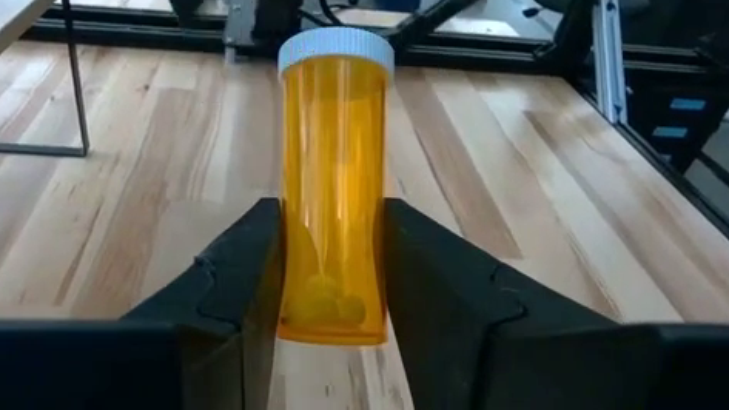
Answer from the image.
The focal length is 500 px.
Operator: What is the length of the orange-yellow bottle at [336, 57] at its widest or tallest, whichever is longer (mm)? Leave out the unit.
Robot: 60
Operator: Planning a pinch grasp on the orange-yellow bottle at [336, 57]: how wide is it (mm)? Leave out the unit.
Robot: 20
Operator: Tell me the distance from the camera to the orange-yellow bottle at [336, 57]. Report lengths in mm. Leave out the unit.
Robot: 99
